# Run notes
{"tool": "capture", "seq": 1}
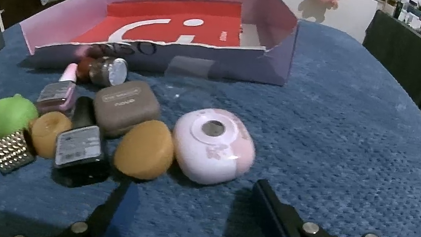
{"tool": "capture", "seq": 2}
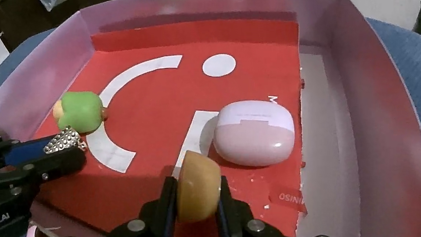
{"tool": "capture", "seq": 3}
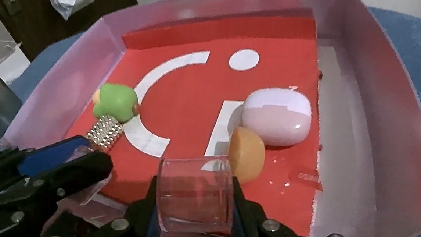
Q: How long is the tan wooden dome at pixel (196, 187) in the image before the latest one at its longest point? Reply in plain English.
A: From one end to the other, the tan wooden dome at pixel (196, 187) in the image before the latest one is roughly 1.3 inches.
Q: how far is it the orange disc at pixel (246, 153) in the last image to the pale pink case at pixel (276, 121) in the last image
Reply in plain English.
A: The direct distance between the orange disc at pixel (246, 153) in the last image and the pale pink case at pixel (276, 121) in the last image works out to 1.3 inches.
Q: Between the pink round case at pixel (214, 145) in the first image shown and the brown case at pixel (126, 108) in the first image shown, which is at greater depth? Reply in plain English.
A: In terms of distance to the camera, between the pink round case at pixel (214, 145) in the first image shown and the brown case at pixel (126, 108) in the first image shown the larger belongs to the brown case.
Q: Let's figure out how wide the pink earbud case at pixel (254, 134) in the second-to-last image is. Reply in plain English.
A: The breadth of the pink earbud case at pixel (254, 134) in the second-to-last image is about 2.0 inches.
